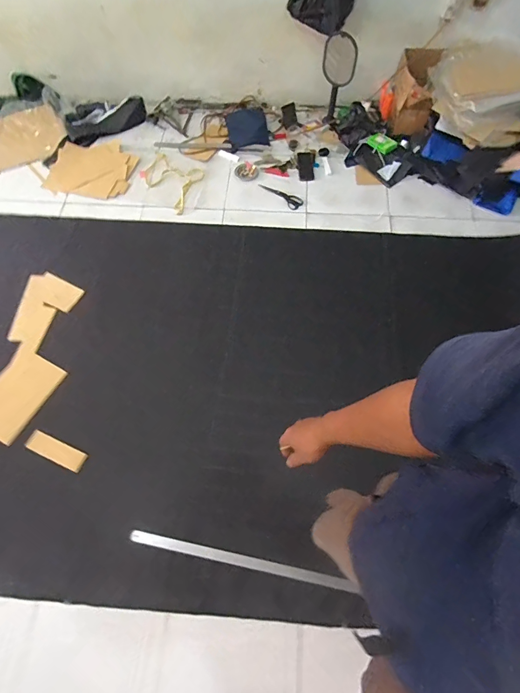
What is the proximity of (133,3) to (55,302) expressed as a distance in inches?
57.41

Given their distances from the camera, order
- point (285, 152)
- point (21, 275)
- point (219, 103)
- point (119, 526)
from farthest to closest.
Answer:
point (219, 103), point (285, 152), point (21, 275), point (119, 526)

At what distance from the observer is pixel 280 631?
1.080 m

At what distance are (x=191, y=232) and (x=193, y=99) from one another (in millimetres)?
890

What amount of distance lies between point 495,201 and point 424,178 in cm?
35.0

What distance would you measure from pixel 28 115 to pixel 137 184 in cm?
71.6

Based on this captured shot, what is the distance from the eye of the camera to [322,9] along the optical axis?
1.596 meters

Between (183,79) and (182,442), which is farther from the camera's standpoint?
(183,79)

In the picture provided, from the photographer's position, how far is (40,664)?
3.407ft

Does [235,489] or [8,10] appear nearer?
[235,489]

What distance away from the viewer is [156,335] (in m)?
1.733

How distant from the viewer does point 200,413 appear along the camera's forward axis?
4.470 feet

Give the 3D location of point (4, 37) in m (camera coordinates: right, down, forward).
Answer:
(-1.241, -1.499, 1.763)

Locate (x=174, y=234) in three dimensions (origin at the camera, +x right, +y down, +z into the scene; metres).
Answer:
(-0.421, -0.550, 1.790)

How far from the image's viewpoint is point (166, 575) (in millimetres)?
1126

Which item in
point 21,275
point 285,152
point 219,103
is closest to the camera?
point 21,275

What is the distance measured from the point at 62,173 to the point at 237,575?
194.5 centimetres

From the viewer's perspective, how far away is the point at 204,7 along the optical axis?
1706mm

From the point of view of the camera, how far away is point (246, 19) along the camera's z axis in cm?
171.3

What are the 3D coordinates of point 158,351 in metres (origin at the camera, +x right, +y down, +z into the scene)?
(-0.466, 0.023, 1.671)

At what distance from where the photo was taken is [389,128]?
6.352ft

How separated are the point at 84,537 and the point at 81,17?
7.447ft

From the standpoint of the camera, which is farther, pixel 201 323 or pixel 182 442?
pixel 201 323
